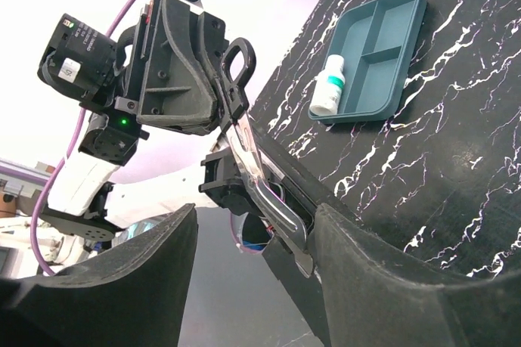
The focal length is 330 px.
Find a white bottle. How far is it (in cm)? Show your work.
Position in the image: (330, 80)
Edge pixels: (316, 82), (342, 89)
Apparent size = √((342 − 316)² + (89 − 82)²) = 27 px
Actual size ≈ 4.4 cm
Depth = focal length × actual size / apparent size = 330 × 4.4 / 27 = 53.8 cm
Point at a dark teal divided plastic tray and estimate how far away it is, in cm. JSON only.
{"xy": [377, 27], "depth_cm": 53.7}
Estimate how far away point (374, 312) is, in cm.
7.1
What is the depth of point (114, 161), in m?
0.398
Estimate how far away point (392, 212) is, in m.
0.402
